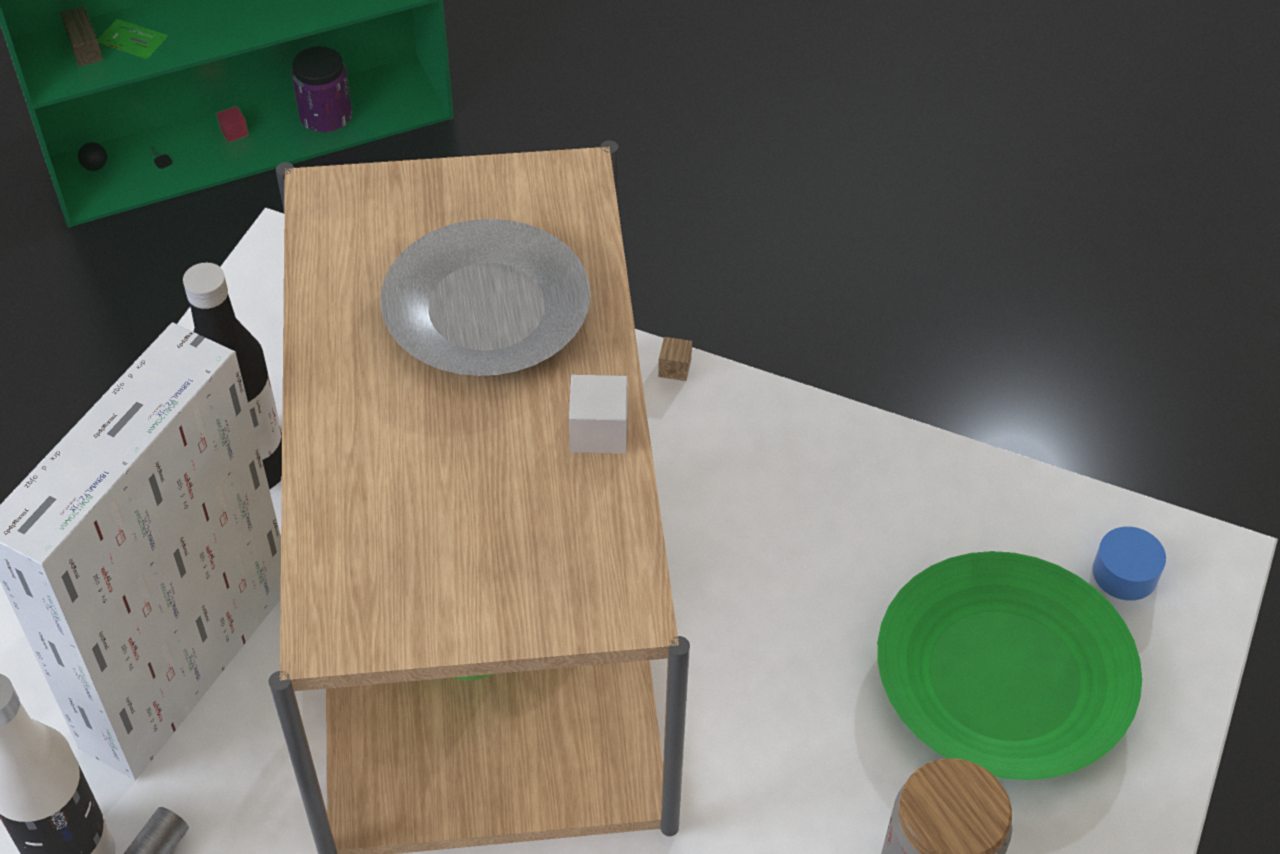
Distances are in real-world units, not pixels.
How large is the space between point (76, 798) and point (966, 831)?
59.1cm

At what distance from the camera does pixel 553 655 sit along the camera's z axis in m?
1.16

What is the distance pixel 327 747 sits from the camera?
1391 mm

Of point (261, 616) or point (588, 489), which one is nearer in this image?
point (588, 489)

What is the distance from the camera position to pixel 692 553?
4.976 feet

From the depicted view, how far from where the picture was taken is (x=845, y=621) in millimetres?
1479

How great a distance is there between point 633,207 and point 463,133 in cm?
30.4

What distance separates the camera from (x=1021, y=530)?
5.032ft

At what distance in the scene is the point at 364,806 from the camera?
4.468 ft

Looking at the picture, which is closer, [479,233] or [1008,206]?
[479,233]

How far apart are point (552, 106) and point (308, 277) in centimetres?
164.0

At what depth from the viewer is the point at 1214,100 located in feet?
9.73

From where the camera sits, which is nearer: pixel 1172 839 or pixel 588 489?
pixel 588 489

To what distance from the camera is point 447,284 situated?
134.5 centimetres

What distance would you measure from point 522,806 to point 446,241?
0.41 metres

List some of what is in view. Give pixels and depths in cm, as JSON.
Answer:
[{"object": "cube", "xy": [675, 358], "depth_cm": 160.9}, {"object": "plate", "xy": [485, 297], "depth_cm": 133.8}]

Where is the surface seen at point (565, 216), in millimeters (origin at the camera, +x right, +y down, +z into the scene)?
(-55, -155, 1393)

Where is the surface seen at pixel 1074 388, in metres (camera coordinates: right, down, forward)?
(0.600, -0.053, 2.606)
